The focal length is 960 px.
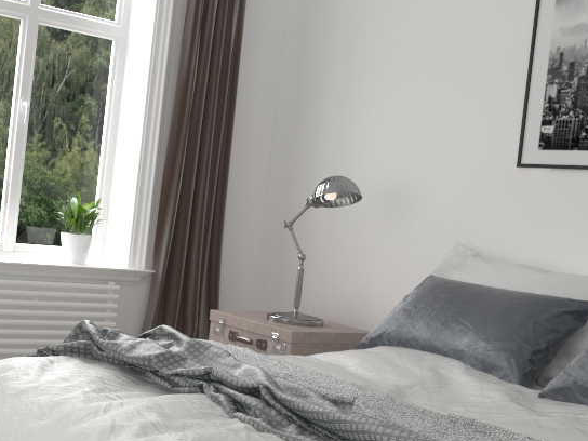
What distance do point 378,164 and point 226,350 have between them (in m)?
2.13

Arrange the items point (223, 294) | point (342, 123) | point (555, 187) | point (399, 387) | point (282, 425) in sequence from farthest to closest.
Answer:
point (223, 294) → point (342, 123) → point (555, 187) → point (399, 387) → point (282, 425)

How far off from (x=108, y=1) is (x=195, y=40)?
578 millimetres

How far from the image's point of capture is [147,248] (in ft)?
16.8

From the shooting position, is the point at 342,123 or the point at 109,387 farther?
the point at 342,123

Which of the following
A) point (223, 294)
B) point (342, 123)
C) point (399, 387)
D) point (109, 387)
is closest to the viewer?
point (109, 387)

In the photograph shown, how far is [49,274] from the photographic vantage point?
4743 millimetres

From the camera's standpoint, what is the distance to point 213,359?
2.93 metres

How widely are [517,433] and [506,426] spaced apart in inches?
6.4

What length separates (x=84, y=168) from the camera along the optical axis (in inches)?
207

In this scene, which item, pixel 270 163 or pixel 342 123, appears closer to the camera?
pixel 342 123

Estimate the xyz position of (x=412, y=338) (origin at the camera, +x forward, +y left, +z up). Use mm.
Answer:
(3626, -445, -446)

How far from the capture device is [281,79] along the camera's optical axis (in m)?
5.55

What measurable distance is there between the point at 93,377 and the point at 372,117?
2596 millimetres

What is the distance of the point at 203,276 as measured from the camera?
5.20 meters

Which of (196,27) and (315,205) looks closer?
(315,205)

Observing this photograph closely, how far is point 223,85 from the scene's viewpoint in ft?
17.1

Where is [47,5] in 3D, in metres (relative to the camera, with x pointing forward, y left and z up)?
(5.03, 1.30, 1.13)

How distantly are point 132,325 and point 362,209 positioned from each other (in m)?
1.38

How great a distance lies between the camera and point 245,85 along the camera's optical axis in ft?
17.9

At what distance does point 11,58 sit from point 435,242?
237 cm

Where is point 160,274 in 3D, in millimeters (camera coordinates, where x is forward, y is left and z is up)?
(5052, 708, -284)

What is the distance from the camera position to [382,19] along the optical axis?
4.93 metres
